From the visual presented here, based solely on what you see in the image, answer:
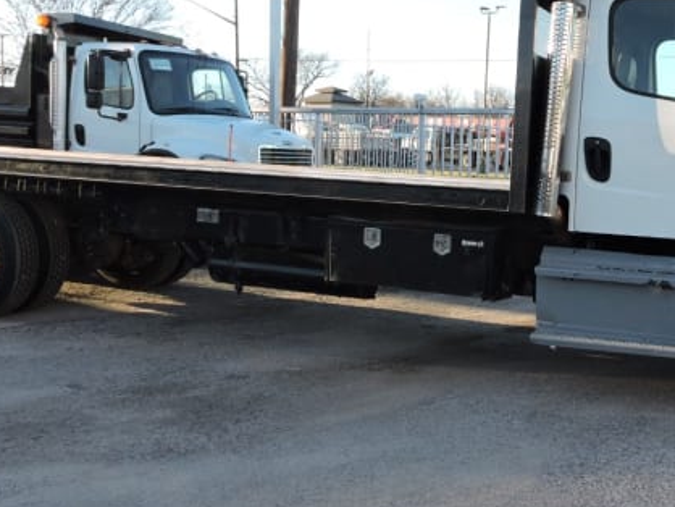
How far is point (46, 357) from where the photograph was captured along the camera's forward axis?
703 centimetres

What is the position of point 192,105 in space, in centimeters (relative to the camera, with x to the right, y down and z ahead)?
(-172, -178, 1143)

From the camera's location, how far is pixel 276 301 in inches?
380

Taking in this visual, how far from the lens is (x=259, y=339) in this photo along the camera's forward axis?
7716 mm

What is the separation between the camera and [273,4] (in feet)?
57.3

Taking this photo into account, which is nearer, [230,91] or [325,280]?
[325,280]

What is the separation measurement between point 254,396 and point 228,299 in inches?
149

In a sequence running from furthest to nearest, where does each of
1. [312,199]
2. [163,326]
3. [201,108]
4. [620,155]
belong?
1. [201,108]
2. [163,326]
3. [312,199]
4. [620,155]

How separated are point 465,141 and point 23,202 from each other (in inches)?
267

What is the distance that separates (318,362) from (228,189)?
1.43 m

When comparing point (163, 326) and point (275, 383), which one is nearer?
point (275, 383)

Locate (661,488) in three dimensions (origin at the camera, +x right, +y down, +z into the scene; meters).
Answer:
(1.53, 1.12, 4.29)

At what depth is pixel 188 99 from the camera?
37.5 feet

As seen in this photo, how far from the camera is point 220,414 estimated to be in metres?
5.60

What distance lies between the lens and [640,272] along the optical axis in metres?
5.58

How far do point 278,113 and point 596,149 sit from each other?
10.8 metres

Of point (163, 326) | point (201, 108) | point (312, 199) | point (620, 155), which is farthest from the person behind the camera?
point (201, 108)

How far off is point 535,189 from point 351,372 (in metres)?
1.86

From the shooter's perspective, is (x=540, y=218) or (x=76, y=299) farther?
(x=76, y=299)

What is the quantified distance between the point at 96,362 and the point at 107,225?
1.70 metres

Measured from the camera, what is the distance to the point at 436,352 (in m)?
7.33

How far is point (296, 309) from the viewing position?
921cm

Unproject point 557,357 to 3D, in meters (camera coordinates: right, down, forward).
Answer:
(1.73, 0.82, 7.17)
